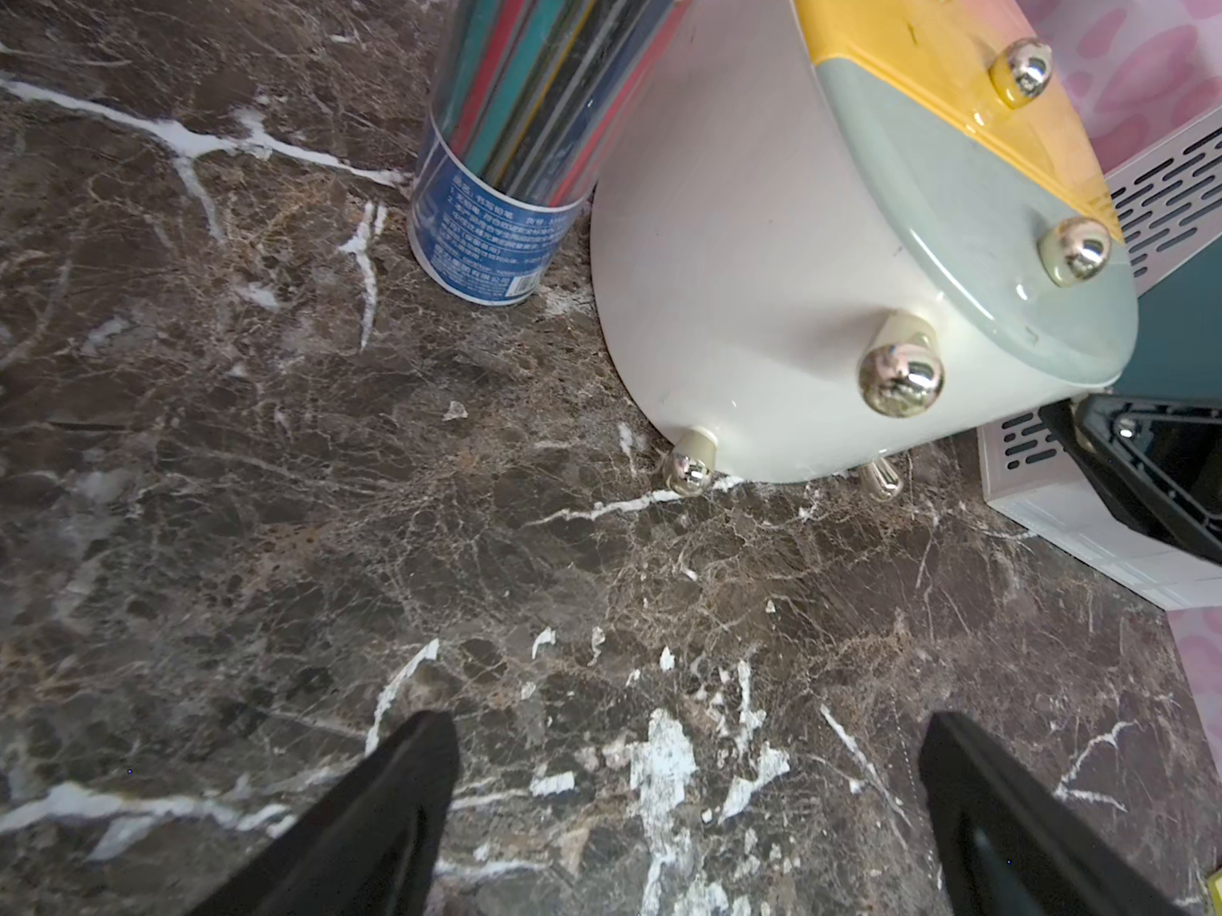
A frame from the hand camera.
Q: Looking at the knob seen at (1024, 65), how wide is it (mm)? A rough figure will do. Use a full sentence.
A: The true width of the knob seen at (1024, 65) is 24 mm.
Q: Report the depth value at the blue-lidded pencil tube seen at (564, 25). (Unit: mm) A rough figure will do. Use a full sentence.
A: The picture puts the blue-lidded pencil tube seen at (564, 25) at a depth of 152 mm.
